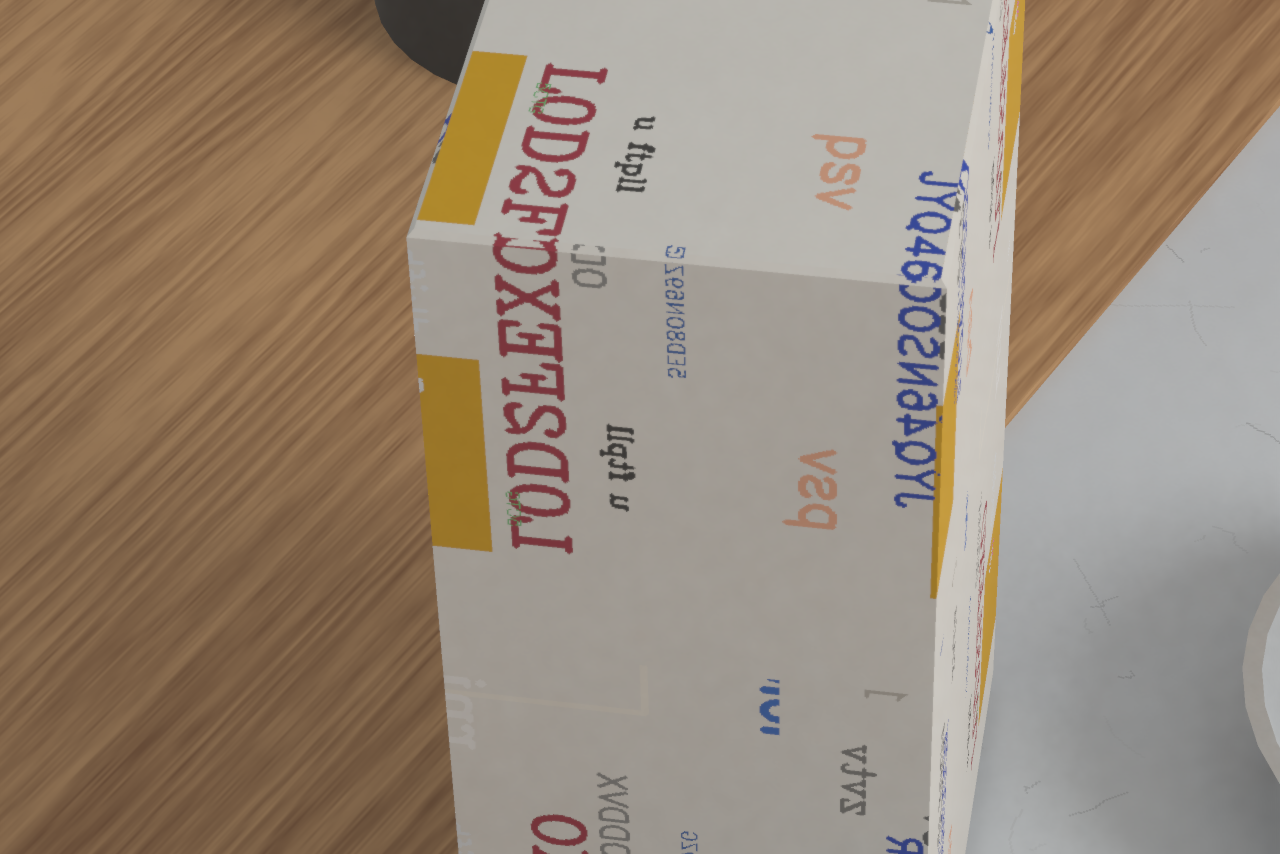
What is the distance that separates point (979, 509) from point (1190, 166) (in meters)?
0.191

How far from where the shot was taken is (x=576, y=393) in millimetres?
501

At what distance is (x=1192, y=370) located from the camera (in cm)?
72.0

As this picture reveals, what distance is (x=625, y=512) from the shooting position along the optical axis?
514mm

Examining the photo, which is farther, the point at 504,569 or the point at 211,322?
the point at 211,322

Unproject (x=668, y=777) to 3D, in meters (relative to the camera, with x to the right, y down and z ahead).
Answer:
(0.004, 0.047, 0.546)

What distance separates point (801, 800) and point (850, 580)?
0.140 feet

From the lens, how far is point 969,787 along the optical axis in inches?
24.80

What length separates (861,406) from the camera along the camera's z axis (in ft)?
1.622

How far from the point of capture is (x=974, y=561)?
0.585m

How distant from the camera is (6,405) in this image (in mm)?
718

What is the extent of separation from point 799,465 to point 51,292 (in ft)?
0.885

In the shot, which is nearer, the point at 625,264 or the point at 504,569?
the point at 625,264

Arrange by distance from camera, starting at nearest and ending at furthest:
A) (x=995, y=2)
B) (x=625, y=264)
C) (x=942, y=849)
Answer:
1. (x=625, y=264)
2. (x=995, y=2)
3. (x=942, y=849)

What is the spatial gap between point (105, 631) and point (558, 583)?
172 mm

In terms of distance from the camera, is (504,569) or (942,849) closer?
(504,569)

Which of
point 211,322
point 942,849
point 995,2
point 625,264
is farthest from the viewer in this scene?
point 211,322

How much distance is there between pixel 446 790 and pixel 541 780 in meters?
0.101

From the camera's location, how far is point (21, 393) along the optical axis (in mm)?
720

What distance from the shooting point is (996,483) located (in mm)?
620

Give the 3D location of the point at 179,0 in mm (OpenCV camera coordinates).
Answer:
(-90, -83, 802)

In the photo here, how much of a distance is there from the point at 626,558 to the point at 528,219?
52 millimetres

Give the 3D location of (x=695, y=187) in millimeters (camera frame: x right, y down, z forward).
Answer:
(7, -29, 493)
